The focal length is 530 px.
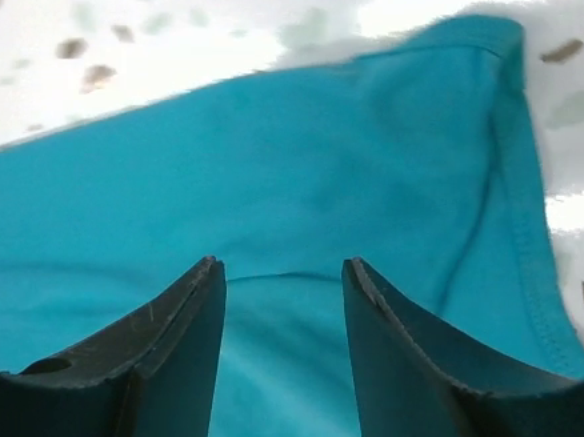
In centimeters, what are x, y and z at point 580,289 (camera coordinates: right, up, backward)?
(11.7, -2.9, -21.4)

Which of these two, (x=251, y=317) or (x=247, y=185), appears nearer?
(x=247, y=185)

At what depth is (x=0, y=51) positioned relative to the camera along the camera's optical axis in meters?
0.27

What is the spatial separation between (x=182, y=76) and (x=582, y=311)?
0.657 ft

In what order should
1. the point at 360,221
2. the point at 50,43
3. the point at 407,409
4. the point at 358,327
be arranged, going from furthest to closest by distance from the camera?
the point at 50,43
the point at 360,221
the point at 358,327
the point at 407,409

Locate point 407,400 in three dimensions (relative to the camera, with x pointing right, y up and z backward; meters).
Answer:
(0.016, -0.026, -0.075)

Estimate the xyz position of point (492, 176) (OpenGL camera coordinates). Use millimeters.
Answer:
(79, 17, -208)

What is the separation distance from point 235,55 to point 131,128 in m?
0.06

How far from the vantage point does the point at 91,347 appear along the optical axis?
0.08 m

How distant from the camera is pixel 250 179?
236 millimetres

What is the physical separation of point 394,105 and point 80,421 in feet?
0.59

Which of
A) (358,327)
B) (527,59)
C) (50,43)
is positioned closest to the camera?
(358,327)

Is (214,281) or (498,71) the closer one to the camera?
(214,281)

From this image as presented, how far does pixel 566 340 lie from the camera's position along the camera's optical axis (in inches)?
8.56

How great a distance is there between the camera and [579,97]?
0.632 ft

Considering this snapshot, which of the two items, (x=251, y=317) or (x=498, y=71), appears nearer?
(x=498, y=71)

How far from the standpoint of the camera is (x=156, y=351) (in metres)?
0.08

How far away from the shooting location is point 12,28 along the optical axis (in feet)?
0.85

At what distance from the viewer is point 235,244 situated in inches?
9.85

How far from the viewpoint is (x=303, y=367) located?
259mm

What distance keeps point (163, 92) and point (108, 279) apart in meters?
0.10

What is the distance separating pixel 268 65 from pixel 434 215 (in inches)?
3.72

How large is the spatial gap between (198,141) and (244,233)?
0.05m
